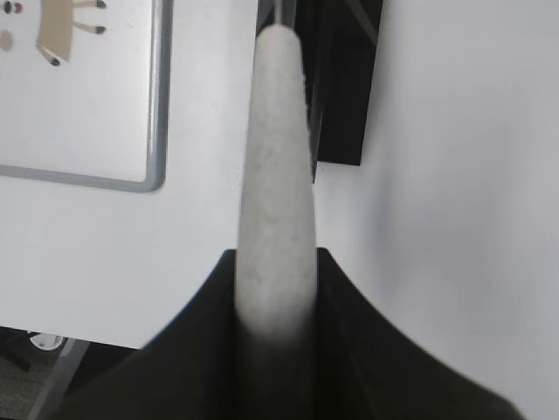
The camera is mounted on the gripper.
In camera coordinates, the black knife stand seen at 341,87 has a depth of 28cm.
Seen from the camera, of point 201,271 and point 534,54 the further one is point 201,271.
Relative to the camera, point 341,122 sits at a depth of 28cm.
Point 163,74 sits 29cm from the camera.
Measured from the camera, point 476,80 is 27cm away.
